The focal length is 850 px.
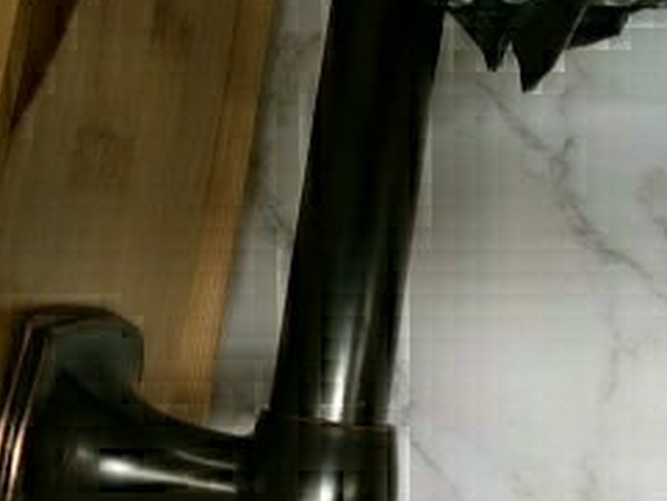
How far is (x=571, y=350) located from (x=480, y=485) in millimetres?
40

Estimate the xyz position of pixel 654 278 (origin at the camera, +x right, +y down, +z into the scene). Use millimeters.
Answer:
(80, 7, 211)

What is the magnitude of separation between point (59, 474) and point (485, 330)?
0.392ft

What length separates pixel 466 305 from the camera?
0.218 m

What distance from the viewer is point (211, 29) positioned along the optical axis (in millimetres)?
192

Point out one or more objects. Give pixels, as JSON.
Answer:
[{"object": "bar", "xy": [355, 214]}]

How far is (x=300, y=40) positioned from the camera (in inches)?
9.02

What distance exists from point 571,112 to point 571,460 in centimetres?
8.7

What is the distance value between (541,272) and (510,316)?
1.4 cm

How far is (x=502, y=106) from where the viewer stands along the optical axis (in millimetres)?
222

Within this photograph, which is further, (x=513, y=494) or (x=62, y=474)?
(x=513, y=494)

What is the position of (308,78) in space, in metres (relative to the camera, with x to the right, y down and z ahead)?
(-0.007, -0.046, 0.228)

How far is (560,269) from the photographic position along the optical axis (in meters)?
0.215

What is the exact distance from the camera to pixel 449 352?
0.217 metres

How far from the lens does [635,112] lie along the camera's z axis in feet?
0.711

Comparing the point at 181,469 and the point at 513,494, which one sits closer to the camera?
the point at 181,469

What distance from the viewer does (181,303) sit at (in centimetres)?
19.7
